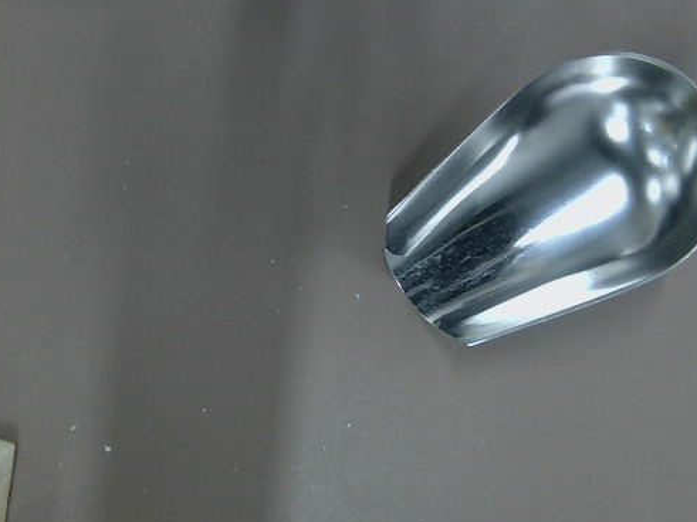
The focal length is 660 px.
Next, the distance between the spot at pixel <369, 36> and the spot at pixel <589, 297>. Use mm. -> ~154 mm
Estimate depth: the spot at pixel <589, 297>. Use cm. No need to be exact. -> ~28 cm
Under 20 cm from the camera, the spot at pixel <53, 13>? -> nope
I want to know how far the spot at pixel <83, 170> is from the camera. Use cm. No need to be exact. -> ~31 cm
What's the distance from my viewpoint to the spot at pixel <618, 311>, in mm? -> ~304 mm
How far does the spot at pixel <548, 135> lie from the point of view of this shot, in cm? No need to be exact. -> ~28 cm
